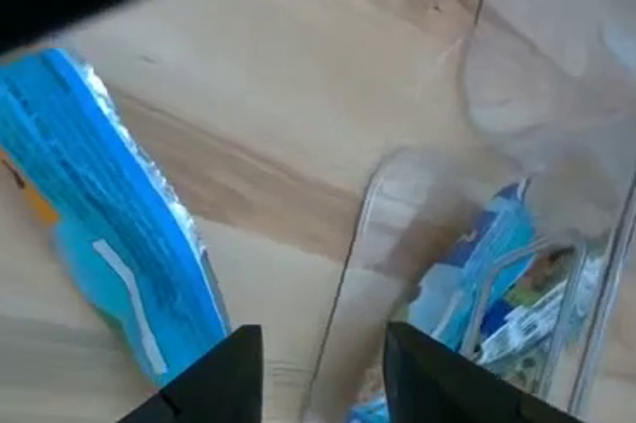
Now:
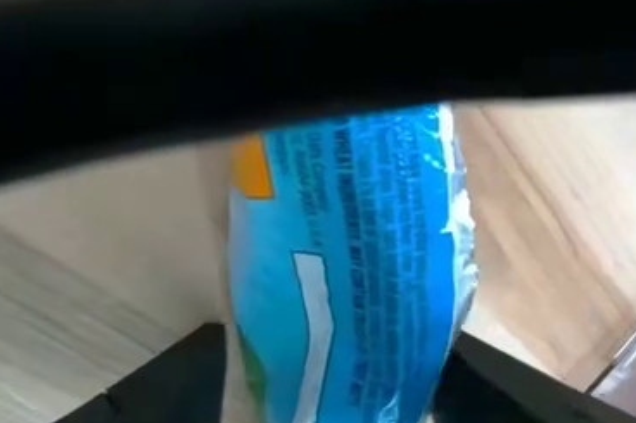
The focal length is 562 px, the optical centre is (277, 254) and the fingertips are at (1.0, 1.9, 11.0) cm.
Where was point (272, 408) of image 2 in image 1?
[130, 338]
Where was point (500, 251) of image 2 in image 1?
[239, 195]
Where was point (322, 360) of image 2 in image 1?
[137, 294]
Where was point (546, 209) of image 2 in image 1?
[256, 160]
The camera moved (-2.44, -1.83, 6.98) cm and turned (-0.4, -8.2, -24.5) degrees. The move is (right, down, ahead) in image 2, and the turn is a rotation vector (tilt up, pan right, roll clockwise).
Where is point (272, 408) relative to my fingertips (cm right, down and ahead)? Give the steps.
Match in image 1: (130, 338)
Lens distortion: small
With the camera's turn undone = (130, 338) rotated by (0.4, 8.2, 24.5) degrees = (191, 282)
Disparity in y = 282 - 408 = -126 px
Pixels from centre = 282 - 254 = 28 px
Depth = (focal length * move down - pixels from centre * move ahead) / disparity = (562 * (-1.83) - 28 * 6.98) / (-126) = (-1028.46 - 195.44) / (-126) = -1223.9 / (-126) = 9.7 cm
Right of the camera = (x - centre x) * depth / focal length = (272 - 277) * 9.7 / 562 = -0.1 cm
Down from the camera = (y - centre y) * depth / focal length = (408 - 254) * 9.7 / 562 = 2.7 cm
From the fingertips = (right, down, depth) - fingertips = (-0.1, 2.7, 9.7) - (1.0, 1.9, 11.0) = (-1.1, 0.8, -1.3) cm
Between the fingers? yes
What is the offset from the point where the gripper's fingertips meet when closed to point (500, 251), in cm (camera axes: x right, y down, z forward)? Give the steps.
Match in image 1: (239, 195)
Lens distortion: small
With the camera's turn undone = (239, 195) rotated by (0.4, 8.2, 24.5) degrees = (346, 197)
Disparity in x = 346 - 500 = -154 px
Pixels from centre = 346 - 277 = 69 px
Depth = (focal length * move right - pixels from centre * move ahead) / disparity = (562 * (-2.44) - 69 * 6.98) / (-154) = (-1371.28 - 481.62) / (-154) = -1852.9 / (-154) = 12.0 cm
Right of the camera = (x - centre x) * depth / focal length = (500 - 277) * 12.0 / 562 = 4.8 cm
Down from the camera = (y - centre y) * depth / focal length = (251 - 254) * 12.0 / 562 = -0.1 cm
From the fingertips = (right, down, depth) - fingertips = (4.8, -0.1, 12.0) - (1.0, 1.9, 11.0) = (3.8, -2.0, 1.0) cm
Between the fingers? no
